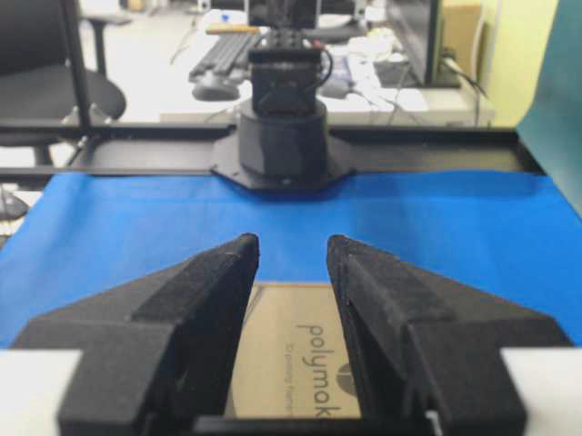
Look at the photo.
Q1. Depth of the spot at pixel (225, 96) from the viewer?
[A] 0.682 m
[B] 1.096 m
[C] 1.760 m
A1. [B] 1.096 m

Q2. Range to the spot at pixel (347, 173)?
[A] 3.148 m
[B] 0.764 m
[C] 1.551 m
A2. [B] 0.764 m

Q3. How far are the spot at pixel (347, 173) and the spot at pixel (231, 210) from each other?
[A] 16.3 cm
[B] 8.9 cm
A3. [A] 16.3 cm

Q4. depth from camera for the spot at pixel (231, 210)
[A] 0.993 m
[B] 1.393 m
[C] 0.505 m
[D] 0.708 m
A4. [D] 0.708 m

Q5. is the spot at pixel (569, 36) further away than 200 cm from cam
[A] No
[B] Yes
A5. [A] No

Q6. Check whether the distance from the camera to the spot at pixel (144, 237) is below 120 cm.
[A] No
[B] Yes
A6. [B] Yes

